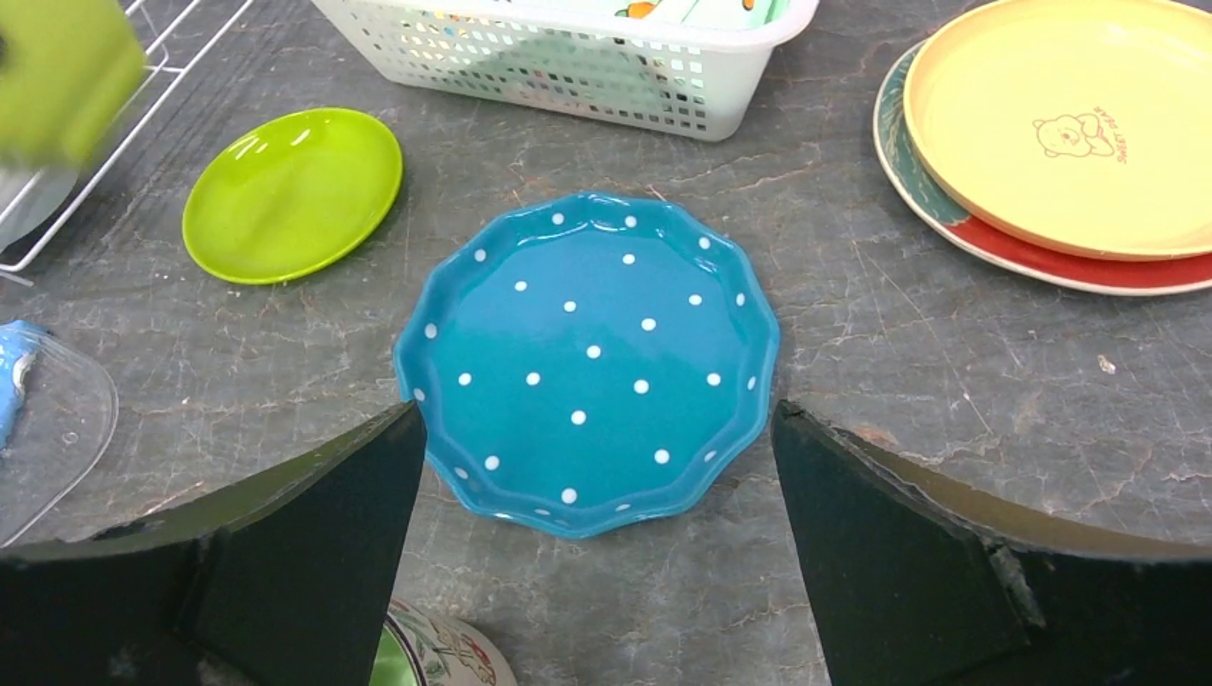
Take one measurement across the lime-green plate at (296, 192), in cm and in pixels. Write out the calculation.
True span ≈ 15.0 cm
Opposite edges: (187, 249), (398, 143)
Apparent span = √((398 - 187)² + (249 - 143)²) = 236 px
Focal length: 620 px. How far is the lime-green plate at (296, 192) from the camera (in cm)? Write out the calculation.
Distance from the camera = focal length · true span / apparent span = 620 · 15.0 / 236 = 39.4 cm
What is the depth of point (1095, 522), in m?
0.270
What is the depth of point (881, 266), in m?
0.345
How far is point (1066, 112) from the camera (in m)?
0.362
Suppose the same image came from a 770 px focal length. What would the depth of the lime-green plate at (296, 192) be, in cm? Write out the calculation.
Distance from the camera = focal length · true span / apparent span = 770 · 15.0 / 236 = 48.9 cm
